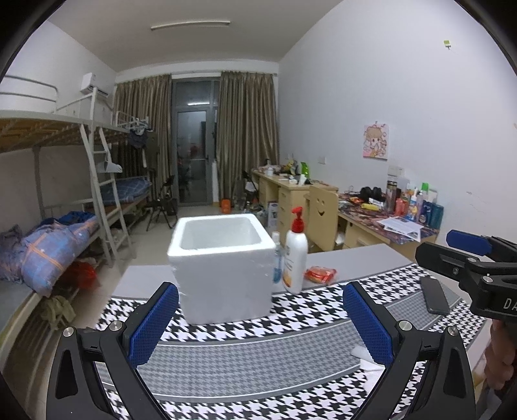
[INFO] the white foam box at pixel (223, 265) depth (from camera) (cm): 30.0
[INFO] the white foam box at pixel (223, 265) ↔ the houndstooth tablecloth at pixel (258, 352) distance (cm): 16.2
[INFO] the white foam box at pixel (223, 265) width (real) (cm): 16.8
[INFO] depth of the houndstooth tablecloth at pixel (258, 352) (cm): 28.5
